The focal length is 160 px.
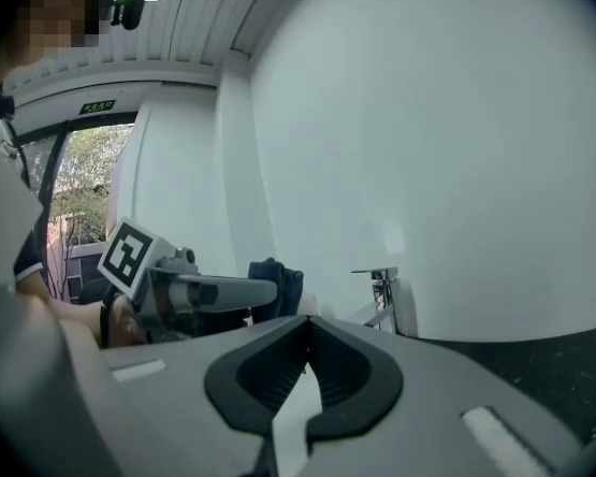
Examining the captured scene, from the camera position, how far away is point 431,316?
252mm

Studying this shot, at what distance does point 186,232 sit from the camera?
0.822 meters

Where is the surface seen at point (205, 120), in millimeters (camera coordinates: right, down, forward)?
(-715, -893, 993)

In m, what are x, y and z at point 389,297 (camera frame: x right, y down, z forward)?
(0.163, 0.106, 0.256)

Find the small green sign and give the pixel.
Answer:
(97, 106)

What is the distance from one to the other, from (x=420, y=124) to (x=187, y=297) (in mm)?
451

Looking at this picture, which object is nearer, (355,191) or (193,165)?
(355,191)

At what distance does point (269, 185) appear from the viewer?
0.745 meters

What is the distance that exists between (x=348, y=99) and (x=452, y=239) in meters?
0.430

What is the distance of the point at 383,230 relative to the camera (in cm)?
33.4

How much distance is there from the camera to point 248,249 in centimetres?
68.4

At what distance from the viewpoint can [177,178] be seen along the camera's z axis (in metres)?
0.844

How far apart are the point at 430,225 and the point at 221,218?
30.81 inches

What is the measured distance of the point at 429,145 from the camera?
227 millimetres

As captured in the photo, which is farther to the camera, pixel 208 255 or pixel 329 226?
pixel 208 255

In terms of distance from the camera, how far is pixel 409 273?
0.292m

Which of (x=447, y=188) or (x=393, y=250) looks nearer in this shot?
(x=447, y=188)

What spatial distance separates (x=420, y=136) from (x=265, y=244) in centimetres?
66.3
